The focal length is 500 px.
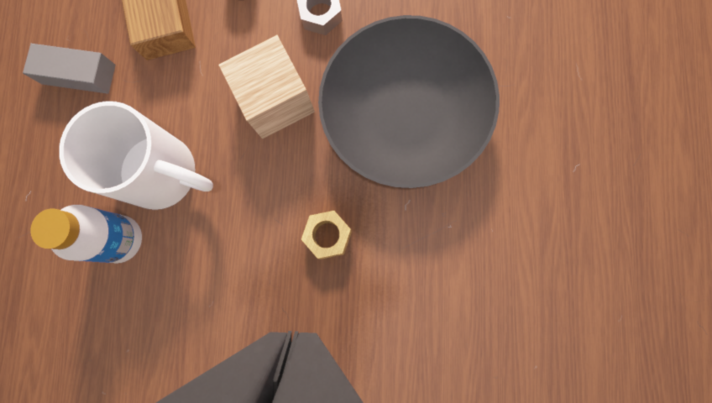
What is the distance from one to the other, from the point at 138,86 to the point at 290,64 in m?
0.171

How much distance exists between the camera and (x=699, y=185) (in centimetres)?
45.2

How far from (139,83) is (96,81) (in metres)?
0.038

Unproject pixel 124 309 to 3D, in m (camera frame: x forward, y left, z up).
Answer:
(0.462, 0.212, -0.099)

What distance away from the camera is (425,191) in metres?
0.464

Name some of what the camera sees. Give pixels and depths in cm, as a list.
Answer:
- bottle [86, 234]: 39.3 cm
- bowl [409, 101]: 47.4 cm
- nut [313, 227]: 44.4 cm
- mug [120, 151]: 46.9 cm
- block [267, 87]: 42.8 cm

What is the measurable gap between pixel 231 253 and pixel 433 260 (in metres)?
0.186

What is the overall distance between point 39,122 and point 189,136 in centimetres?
15.2

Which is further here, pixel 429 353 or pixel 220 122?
pixel 220 122

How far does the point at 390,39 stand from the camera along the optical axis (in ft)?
1.529

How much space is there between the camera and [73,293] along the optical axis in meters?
0.467

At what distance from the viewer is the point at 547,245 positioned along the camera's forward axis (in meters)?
0.451

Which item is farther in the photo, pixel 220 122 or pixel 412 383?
pixel 220 122

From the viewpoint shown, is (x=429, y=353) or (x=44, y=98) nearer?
(x=429, y=353)

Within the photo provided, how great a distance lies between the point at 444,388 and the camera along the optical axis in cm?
43.7

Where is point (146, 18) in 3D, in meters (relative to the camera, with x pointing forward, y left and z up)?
(0.467, 0.195, 0.170)

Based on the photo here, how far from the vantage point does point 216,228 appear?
46.9 cm

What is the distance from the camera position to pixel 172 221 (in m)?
0.472
